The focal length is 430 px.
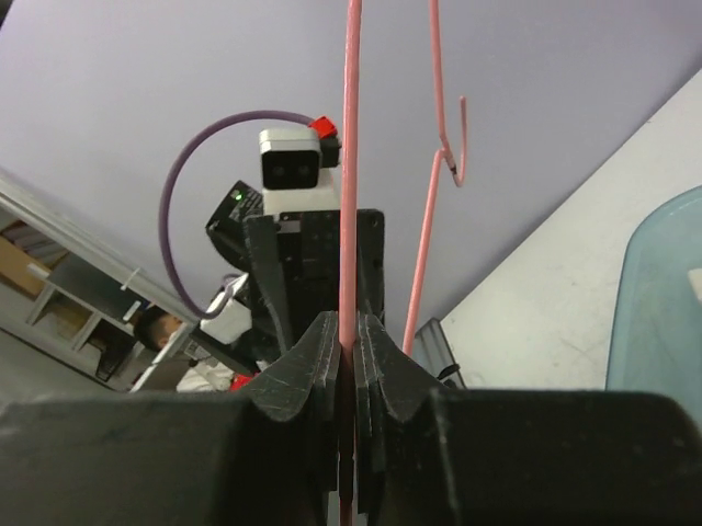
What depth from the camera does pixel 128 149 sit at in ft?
2.437

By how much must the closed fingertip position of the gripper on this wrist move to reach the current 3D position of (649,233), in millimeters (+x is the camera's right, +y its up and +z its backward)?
(338, 49, -326)

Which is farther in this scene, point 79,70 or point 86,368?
point 86,368

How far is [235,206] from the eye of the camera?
0.382 metres

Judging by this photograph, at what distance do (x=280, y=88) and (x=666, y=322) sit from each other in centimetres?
63.6

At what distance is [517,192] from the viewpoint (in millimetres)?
790

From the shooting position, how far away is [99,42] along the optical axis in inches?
26.76

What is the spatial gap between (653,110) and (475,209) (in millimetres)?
342

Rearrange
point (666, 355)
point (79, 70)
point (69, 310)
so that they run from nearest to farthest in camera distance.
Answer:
1. point (666, 355)
2. point (79, 70)
3. point (69, 310)

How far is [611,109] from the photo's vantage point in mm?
737

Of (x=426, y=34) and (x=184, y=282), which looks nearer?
(x=426, y=34)

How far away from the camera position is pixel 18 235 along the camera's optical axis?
8.540 ft

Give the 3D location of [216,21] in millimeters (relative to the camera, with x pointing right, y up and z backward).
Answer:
(-207, 378, -672)

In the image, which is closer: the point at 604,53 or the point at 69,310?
the point at 604,53

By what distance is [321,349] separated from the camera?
10.3 cm

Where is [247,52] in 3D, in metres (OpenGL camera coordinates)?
(-0.163, 0.337, -0.690)

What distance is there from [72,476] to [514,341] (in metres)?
0.709

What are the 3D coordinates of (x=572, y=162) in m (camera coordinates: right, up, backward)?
(0.401, 0.178, -0.770)

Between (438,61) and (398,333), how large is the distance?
0.519 meters

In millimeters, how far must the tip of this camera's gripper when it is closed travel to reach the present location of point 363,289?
143

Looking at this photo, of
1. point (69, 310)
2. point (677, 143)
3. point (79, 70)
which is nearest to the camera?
point (677, 143)

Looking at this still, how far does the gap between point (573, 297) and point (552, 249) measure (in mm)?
130

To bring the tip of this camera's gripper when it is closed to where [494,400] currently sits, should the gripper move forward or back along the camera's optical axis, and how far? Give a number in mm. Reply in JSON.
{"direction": "back", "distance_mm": 117}

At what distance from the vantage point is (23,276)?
2619mm

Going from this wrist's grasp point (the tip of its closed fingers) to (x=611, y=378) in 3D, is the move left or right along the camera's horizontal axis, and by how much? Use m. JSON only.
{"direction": "right", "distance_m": 0.247}

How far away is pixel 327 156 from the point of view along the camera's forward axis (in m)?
0.321

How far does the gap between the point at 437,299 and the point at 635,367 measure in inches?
18.20
